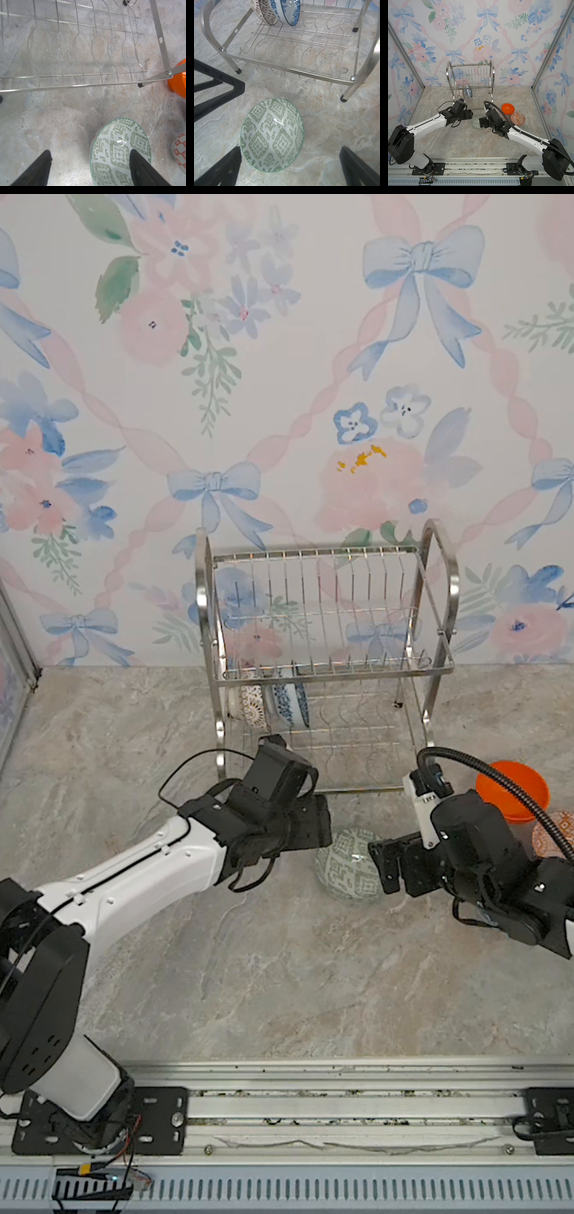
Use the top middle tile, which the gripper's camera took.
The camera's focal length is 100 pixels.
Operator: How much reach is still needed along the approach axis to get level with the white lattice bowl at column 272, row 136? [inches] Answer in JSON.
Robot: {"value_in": 4.4}
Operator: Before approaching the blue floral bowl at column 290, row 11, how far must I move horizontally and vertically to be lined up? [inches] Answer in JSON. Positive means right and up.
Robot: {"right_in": -0.4, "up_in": 6.1}
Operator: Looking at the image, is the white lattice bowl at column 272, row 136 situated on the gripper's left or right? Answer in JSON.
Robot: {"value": "left"}
